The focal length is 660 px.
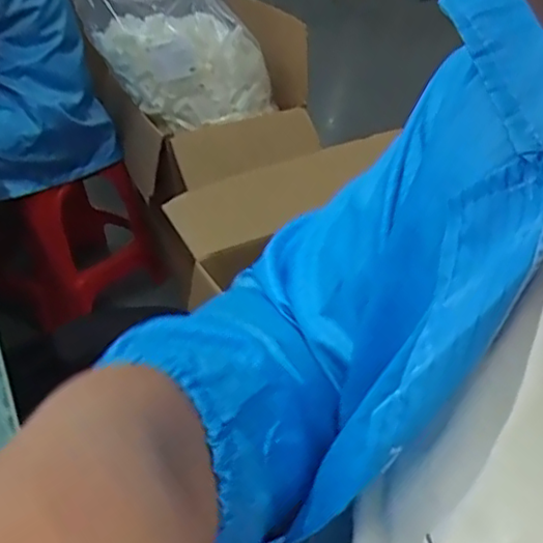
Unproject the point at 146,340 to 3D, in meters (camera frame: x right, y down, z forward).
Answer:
(-0.049, 0.027, 0.263)

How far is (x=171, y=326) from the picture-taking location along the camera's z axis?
28.0cm

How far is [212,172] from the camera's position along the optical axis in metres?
1.496

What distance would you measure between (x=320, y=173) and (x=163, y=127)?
374 millimetres

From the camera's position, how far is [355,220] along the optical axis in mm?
322

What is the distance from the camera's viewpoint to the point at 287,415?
0.273 meters

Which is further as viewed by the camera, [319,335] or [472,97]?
[319,335]

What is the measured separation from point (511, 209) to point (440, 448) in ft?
0.280

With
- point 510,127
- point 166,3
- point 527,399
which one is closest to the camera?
point 527,399

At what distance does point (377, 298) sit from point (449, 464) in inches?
3.53

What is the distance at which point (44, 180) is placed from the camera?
1.495 m

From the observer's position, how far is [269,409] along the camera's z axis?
0.264 metres

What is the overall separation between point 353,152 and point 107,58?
57.3 centimetres

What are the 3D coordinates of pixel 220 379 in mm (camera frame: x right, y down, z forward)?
(-19, 40, 247)

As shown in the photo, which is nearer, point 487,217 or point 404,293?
point 487,217

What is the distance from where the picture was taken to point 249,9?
4.625ft

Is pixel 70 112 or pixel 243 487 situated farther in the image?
pixel 70 112

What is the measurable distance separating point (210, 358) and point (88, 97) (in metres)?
1.355

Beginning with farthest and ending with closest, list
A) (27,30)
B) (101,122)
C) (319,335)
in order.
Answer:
(101,122) > (27,30) > (319,335)

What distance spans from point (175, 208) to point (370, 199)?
2.717 feet

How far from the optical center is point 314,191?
1401 mm

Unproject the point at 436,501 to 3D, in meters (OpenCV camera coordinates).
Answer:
(0.055, 0.076, 0.221)

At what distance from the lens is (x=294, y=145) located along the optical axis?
172.8 centimetres
